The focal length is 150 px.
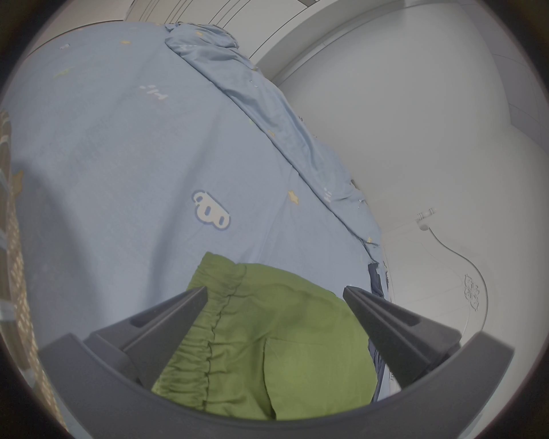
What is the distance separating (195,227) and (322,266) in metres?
0.25

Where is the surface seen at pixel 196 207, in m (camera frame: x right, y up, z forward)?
(-0.083, 0.013, 0.146)

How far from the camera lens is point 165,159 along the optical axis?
0.14 metres

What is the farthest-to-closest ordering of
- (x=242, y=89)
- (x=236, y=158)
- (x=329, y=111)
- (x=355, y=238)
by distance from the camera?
1. (x=329, y=111)
2. (x=355, y=238)
3. (x=242, y=89)
4. (x=236, y=158)

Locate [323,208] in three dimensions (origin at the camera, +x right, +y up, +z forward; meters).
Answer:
(0.141, 0.030, 0.414)

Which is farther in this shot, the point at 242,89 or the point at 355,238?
the point at 355,238

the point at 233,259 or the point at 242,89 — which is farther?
the point at 242,89

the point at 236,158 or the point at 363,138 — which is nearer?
the point at 236,158

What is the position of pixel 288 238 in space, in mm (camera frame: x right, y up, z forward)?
(23, -31, 240)

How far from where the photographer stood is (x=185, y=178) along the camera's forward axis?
147mm

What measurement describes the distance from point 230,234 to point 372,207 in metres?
1.63

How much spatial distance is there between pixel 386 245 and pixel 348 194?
0.87 m

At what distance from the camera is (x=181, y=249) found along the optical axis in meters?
0.12

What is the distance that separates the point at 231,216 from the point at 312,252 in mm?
175

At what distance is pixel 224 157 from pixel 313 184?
27.6 cm

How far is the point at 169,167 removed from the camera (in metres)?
0.14

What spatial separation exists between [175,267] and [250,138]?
27.4cm

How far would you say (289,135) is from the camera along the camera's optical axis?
0.38m

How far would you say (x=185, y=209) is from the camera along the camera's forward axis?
136 mm

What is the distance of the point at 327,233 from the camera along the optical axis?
368 millimetres

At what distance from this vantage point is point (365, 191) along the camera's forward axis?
146.0 centimetres

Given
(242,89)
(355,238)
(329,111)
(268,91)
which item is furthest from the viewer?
(329,111)

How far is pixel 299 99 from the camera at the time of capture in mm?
1039
